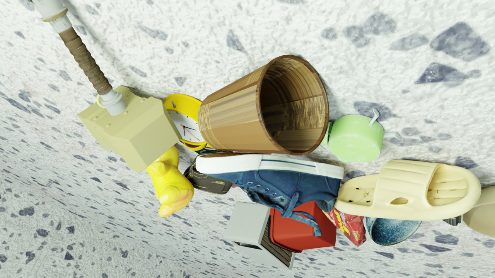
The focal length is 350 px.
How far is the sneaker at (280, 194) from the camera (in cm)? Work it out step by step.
Opposite edges: (203, 154), (331, 210)
Actual size across the line of sight ≈ 23.9 cm
Size in pixels = √((331 - 203)² + (210 - 154)²) = 140 px
Depth = focal length × actual size / size in pixels = 350 × 23.9 / 140 = 59.8 cm
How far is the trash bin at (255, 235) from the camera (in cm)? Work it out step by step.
Opposite edges: (226, 227), (295, 253)
Actual size across the line of sight ≈ 22.2 cm
Size in pixels = √((295 - 226)² + (253 - 227)²) = 74 px
Depth = focal length × actual size / size in pixels = 350 × 22.2 / 74 = 105.0 cm
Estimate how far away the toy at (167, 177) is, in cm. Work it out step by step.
Opposite edges: (158, 158), (180, 210)
Actual size across the line of sight ≈ 13.0 cm
Size in pixels = √((180 - 158)² + (210 - 158)²) = 56 px
Depth = focal length × actual size / size in pixels = 350 × 13.0 / 56 = 81.2 cm
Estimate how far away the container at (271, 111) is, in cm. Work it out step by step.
Opposite edges: (199, 107), (328, 106)
Actual size across the line of sight ≈ 19.1 cm
Size in pixels = √((328 - 199)² + (107 - 106)²) = 129 px
Depth = focal length × actual size / size in pixels = 350 × 19.1 / 129 = 51.8 cm
